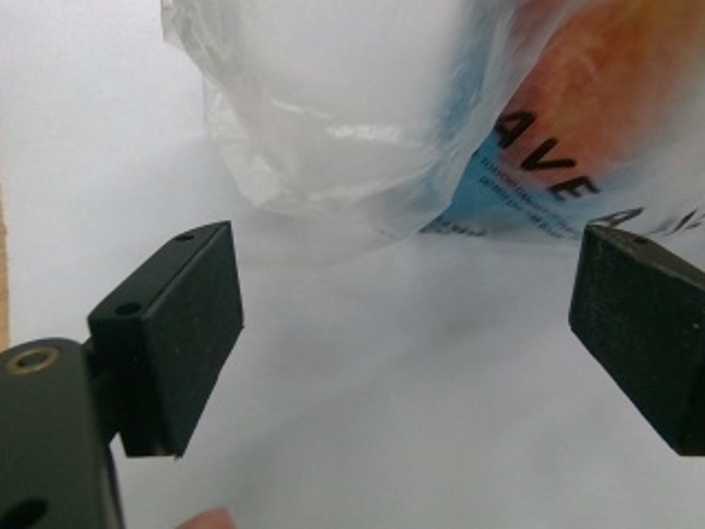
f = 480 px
Input: Is point 576,162 in excess of 10 cm from the lens?
Output: yes
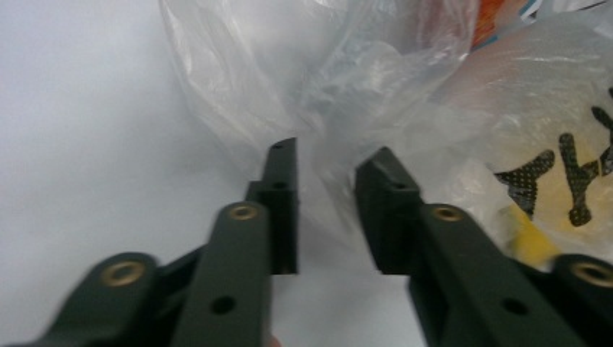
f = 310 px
Input: Is point 80,96 in excess of 23 cm from the lens?
Output: no
